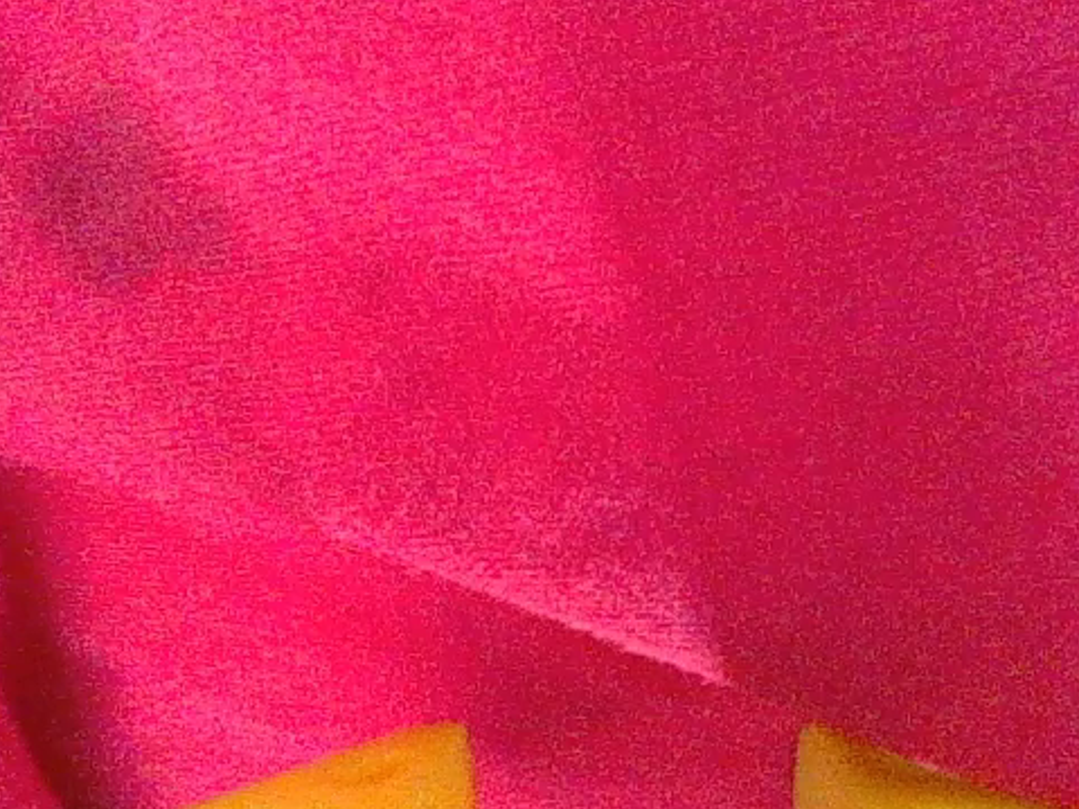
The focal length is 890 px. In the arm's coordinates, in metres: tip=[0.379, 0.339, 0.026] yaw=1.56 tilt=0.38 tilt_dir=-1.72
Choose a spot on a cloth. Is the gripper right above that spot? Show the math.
Cloth: pixel (564, 611)
Where the gripper would land: (640, 751)
Gap right in the image ≈ -0.007 m
Gap up in the image ≈ 0.019 m
Image right, in the arm's axes = (cos(yaw), sin(yaw)) = (cos(1.56), sin(1.56)) = (0.011, 1.000)
Image up, in the arm's axes = (-sin(yaw), cos(yaw)) = (-1.000, 0.011)
Move = gap right · image right + gap up · image up = -0.007 · (0.011, 1.000) + 0.019 · (-1.000, 0.011) = (-0.019, -0.007) m
Target = tip + move = (0.379, 0.339) + (-0.019, -0.007) = (0.360, 0.332) m
Length of the move = √((-0.019)² + (-0.007)²) = 0.02025 m
Lined up (within 0.02 m)? 0.02025 ≥ 0.02, so no
